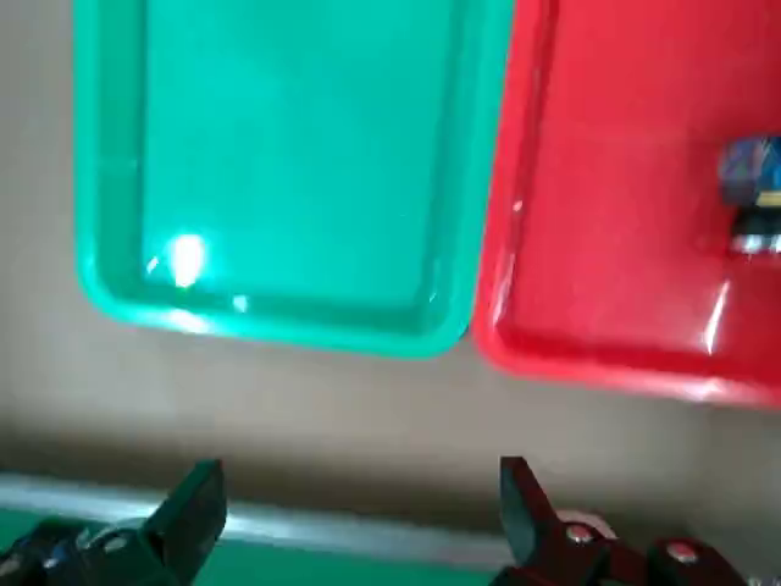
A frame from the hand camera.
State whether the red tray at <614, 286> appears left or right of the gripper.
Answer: right
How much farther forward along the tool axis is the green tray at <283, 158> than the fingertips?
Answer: 180 millimetres
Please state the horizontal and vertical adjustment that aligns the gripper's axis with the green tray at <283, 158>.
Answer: 66 millimetres to the left, 128 millimetres up
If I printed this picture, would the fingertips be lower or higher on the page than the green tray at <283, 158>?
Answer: lower
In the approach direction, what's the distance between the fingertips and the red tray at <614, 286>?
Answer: 172 millimetres
